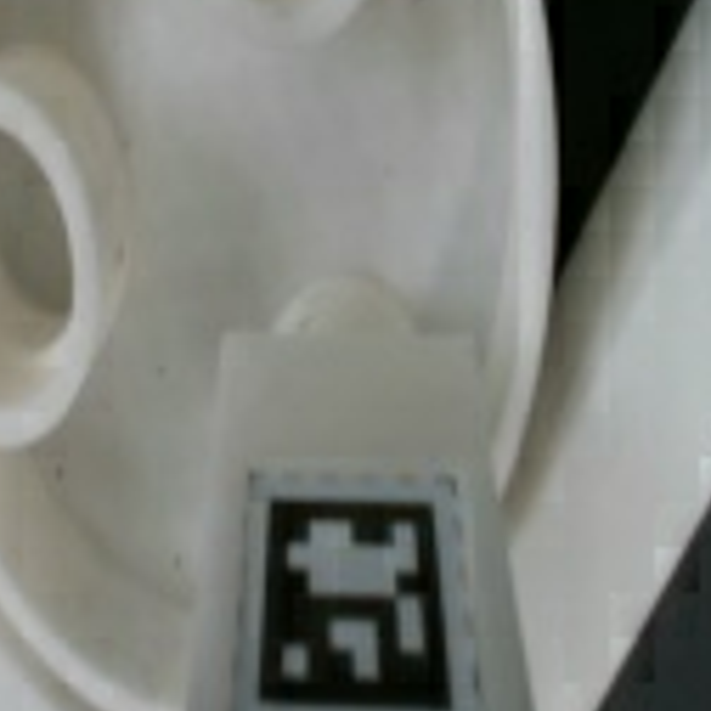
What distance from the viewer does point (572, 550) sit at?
140 mm

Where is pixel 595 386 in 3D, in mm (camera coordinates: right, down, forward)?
(36, 3, 135)

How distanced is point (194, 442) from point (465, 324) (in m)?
0.051

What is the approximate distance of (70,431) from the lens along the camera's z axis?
0.163 meters

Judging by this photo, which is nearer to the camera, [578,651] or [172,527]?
[578,651]

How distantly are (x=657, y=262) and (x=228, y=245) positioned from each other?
0.231 ft

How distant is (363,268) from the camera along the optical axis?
155 mm

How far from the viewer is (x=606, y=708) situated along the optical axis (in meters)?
0.175

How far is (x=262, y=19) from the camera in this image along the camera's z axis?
0.135 metres

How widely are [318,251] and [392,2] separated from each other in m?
0.027

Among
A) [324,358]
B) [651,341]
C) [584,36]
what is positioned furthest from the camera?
[584,36]

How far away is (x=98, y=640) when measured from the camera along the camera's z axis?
15.1 cm

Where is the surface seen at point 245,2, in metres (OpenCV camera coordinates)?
(-0.017, -0.030, 0.134)

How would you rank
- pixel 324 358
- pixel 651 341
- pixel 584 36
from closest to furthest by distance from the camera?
pixel 324 358 → pixel 651 341 → pixel 584 36

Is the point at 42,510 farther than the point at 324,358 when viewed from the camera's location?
Yes

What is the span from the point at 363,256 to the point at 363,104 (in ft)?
0.049

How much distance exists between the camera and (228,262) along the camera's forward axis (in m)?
0.157

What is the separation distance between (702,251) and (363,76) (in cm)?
5.5

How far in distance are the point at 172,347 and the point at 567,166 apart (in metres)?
0.072

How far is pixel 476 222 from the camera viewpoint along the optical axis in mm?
149

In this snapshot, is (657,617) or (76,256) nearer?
(76,256)

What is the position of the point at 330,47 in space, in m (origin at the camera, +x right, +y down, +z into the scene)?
(-0.004, -0.029, 0.149)

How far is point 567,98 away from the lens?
0.510 feet
